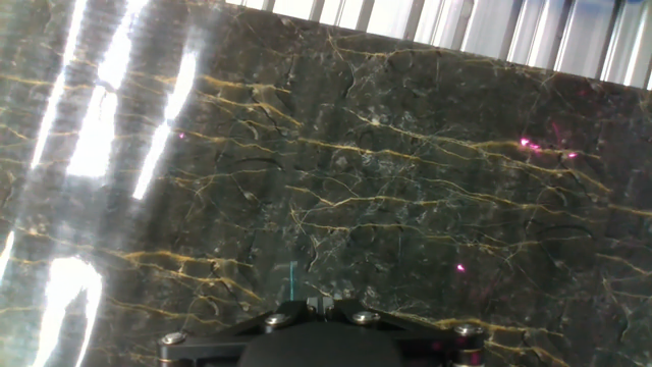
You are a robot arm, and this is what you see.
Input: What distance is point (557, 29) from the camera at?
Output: 35.6cm
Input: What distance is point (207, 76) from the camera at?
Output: 35.6cm
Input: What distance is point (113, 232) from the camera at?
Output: 35.5cm
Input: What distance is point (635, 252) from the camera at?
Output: 35.0cm
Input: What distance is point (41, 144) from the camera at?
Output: 35.6cm
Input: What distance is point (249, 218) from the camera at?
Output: 35.4cm
